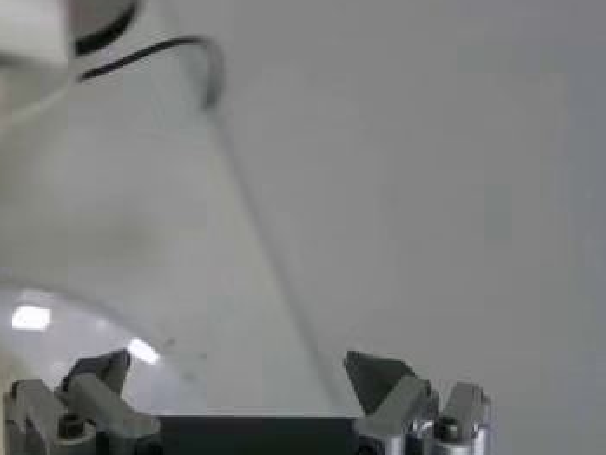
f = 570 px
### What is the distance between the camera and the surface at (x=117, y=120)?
around 42.5 centimetres

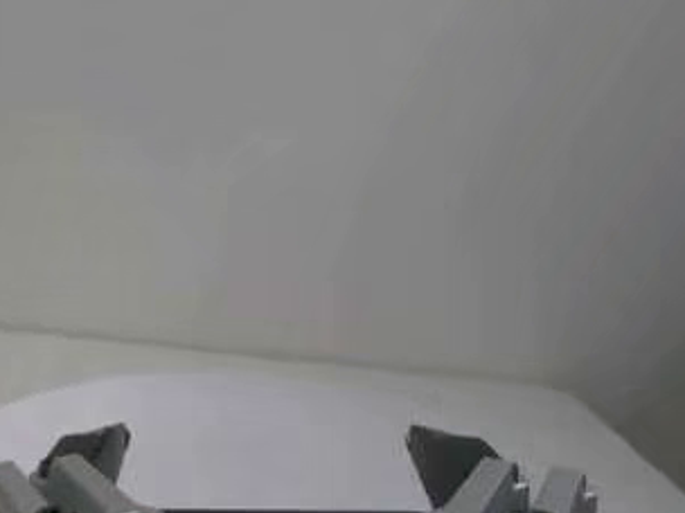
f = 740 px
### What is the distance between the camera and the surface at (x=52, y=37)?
around 59.6 centimetres

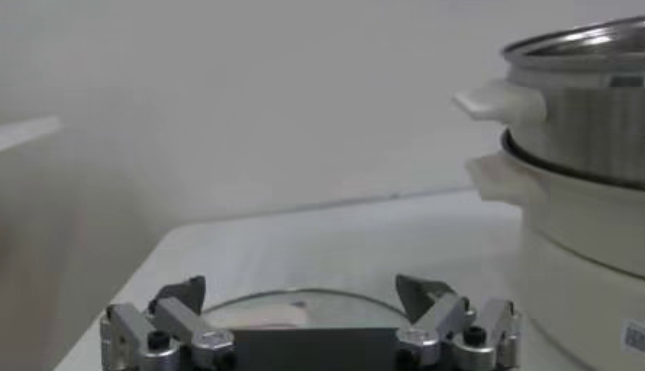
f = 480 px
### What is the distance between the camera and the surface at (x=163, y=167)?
around 71.9 centimetres

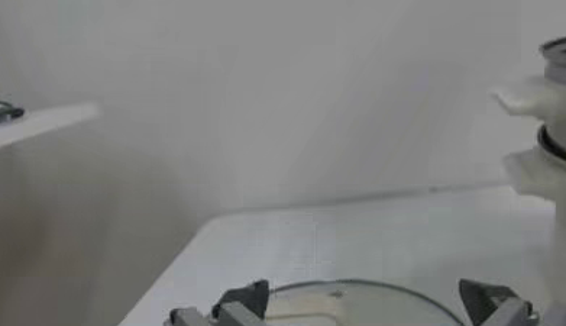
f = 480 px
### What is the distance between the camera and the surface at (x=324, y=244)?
around 59.6 centimetres

